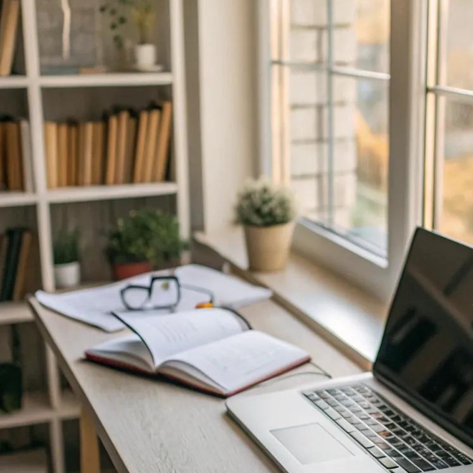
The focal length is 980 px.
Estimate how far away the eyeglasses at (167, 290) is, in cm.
213.5
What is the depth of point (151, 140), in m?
2.807
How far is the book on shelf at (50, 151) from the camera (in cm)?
270.3
